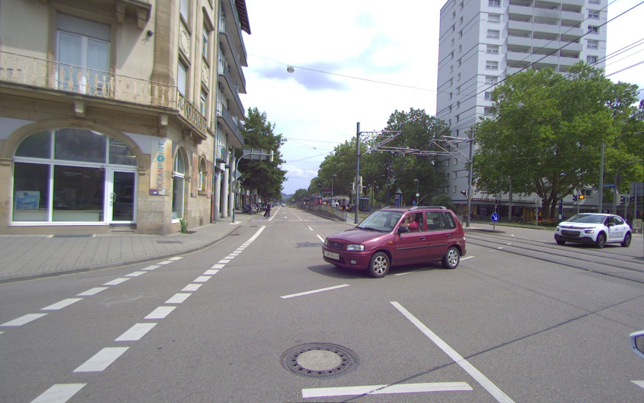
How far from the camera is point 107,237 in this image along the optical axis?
36.4 feet

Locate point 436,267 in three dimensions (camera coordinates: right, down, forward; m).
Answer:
(2.81, 1.51, 8.23)

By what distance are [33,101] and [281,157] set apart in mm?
34146

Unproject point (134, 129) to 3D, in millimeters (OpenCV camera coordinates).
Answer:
(-7276, -2730, 12655)

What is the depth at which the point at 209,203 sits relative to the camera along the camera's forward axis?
70.7ft

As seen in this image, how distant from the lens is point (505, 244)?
13077mm

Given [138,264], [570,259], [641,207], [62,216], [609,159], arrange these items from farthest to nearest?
1. [641,207]
2. [609,159]
3. [62,216]
4. [570,259]
5. [138,264]

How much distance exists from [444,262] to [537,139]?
40906 millimetres

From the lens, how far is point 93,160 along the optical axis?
480 inches

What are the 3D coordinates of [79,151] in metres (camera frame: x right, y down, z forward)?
(-8.86, -1.81, 11.98)

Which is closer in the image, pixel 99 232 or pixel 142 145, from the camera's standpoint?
pixel 99 232

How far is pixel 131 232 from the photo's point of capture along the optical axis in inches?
491

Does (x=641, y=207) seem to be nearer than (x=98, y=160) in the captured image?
No

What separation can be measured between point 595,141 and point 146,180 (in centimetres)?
4962

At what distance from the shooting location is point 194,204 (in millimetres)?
18077

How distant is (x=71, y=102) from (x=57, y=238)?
468 centimetres

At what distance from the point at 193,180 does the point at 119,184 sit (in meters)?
4.91

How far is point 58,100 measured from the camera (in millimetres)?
11443

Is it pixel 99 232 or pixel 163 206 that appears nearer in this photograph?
pixel 99 232

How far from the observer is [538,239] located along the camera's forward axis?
15875 mm

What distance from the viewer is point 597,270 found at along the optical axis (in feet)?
26.9

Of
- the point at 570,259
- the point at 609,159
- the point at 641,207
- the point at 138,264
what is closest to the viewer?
the point at 138,264

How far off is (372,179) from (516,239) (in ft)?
184
